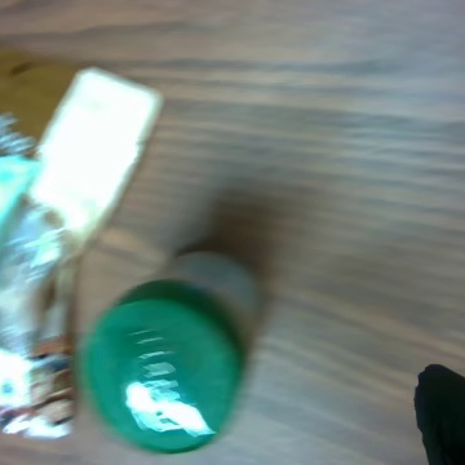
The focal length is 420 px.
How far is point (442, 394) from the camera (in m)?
0.084
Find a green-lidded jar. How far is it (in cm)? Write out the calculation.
Pixel: (163, 357)
Endpoints: (95, 325), (244, 370)
Size in the image = sqrt((244 - 95)**2 + (370 - 325)**2) = 156 px
Real size ~ 5.8 cm
Distance = focal length * real size / size in the image = 420 * 5.8 / 156 = 15.6 cm
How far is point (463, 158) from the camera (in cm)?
19.8
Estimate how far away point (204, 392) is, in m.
0.150
